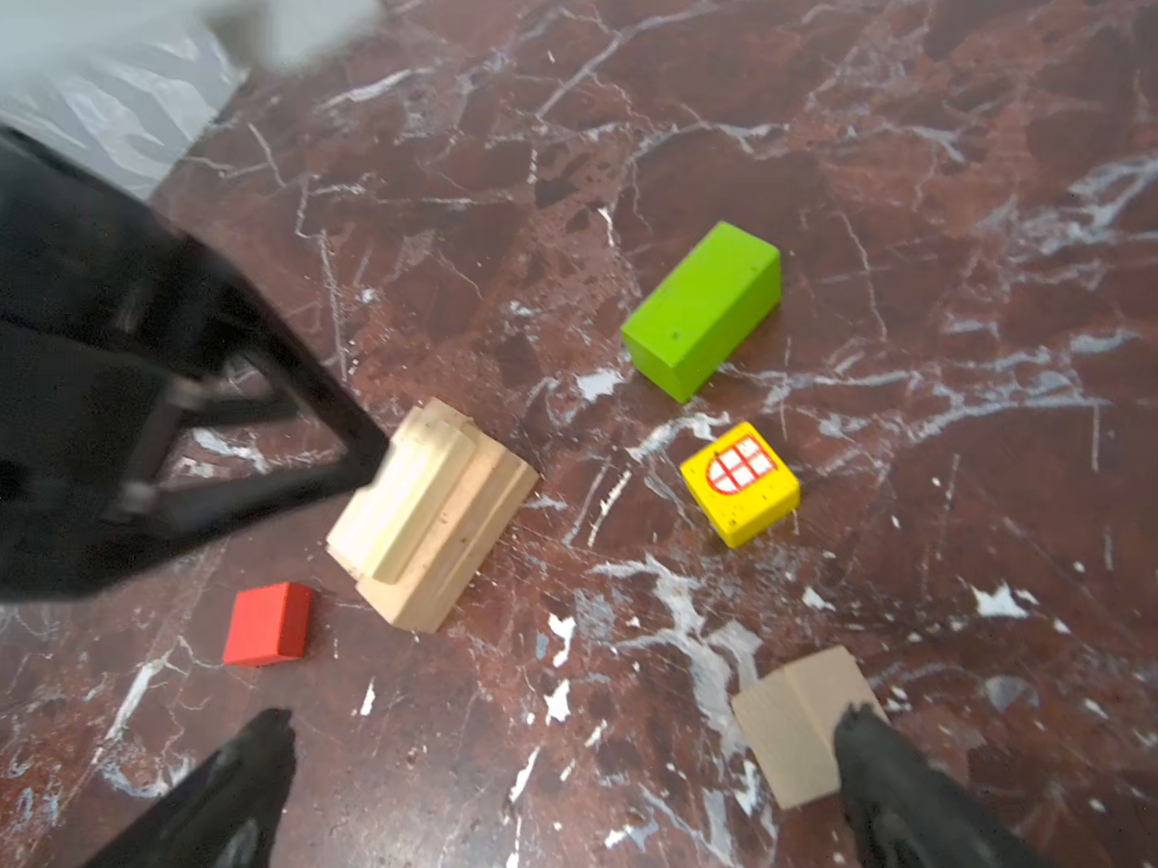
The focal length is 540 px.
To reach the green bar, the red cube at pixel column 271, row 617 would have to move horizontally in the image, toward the right.
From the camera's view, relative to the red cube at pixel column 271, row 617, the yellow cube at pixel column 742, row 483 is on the right.
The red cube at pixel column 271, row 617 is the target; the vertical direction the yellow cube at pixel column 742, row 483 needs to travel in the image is down.
